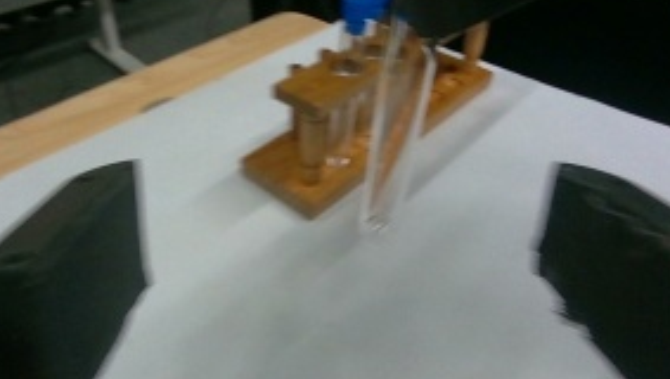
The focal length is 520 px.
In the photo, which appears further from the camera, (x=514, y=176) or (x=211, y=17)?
(x=211, y=17)

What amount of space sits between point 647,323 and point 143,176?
1.106 feet

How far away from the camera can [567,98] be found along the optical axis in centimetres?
46.7

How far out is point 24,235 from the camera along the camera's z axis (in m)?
0.074

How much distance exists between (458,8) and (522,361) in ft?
0.665

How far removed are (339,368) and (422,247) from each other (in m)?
0.098

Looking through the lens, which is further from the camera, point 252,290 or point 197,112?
point 197,112

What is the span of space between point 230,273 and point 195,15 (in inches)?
81.02

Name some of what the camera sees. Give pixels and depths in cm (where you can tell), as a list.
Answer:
- held tube [389, 138]
- wooden rack [332, 88]: 29.3 cm

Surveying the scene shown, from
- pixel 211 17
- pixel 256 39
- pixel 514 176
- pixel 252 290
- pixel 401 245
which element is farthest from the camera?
pixel 211 17

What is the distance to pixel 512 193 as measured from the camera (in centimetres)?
36.5

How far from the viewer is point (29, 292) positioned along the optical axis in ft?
0.218

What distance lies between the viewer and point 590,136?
42.4 cm

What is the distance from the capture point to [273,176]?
0.342 m

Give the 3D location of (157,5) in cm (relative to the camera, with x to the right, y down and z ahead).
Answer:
(-77.8, -80.4, 217.0)

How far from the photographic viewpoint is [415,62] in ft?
0.469

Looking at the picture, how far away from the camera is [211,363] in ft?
0.829

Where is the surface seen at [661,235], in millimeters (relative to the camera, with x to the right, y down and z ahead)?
(40, 6, 67)
